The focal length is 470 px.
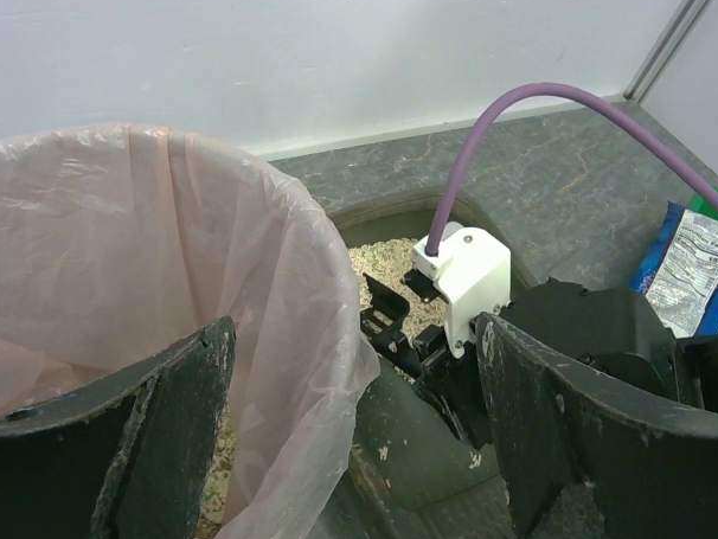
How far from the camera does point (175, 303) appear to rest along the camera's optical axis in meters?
0.37

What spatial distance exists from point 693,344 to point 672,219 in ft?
1.21

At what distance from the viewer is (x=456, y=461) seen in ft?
1.41

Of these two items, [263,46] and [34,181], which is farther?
[263,46]

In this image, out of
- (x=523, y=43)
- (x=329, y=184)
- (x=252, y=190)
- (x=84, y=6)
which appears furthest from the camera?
(x=523, y=43)

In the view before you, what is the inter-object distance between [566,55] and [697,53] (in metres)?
0.22

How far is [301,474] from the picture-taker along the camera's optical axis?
0.16m

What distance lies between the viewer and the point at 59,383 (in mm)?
330

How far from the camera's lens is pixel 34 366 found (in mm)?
307

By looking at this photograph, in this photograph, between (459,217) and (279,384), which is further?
(459,217)

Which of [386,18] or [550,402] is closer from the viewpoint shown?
[550,402]

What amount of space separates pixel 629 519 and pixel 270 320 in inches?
8.09

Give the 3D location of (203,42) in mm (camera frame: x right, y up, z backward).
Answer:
(-176, 257, -521)

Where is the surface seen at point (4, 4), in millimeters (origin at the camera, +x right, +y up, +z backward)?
(-330, 247, -430)

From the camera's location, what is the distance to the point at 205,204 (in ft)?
0.92

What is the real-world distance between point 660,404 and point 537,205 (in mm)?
613

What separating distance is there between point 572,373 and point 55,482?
91 millimetres

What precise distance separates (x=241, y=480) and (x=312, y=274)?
149 mm

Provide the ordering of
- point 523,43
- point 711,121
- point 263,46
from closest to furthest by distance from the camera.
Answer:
point 263,46, point 523,43, point 711,121

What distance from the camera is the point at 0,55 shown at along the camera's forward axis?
18.13 inches

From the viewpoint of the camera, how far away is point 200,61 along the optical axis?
536 mm

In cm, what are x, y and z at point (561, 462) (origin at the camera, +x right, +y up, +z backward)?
(3.8, -3.6, -8.6)

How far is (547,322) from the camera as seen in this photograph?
211 millimetres
